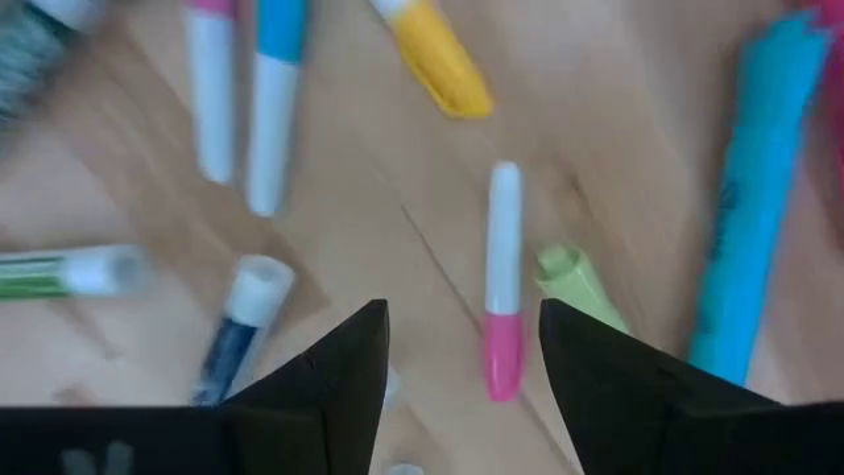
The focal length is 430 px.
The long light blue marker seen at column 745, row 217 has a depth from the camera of 12.8 centimetres.
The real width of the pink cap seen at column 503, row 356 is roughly 1.3 centimetres.
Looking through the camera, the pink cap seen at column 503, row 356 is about 15.2 centimetres away.
